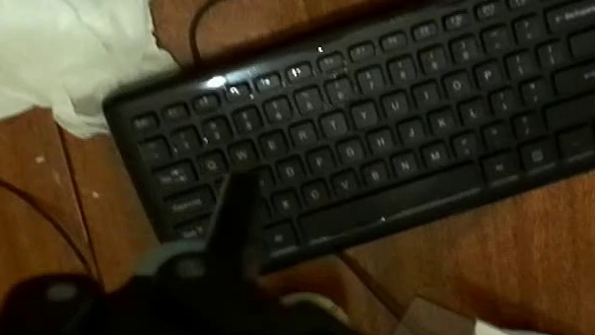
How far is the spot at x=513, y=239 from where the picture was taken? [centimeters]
The camera is 47 cm from the spot at x=513, y=239.

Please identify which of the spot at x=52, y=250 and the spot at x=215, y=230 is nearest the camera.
The spot at x=215, y=230 is nearer.

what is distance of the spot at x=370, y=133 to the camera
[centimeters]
43 cm.

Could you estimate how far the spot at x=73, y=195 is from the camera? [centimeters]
It's roughly 46 cm from the lens.

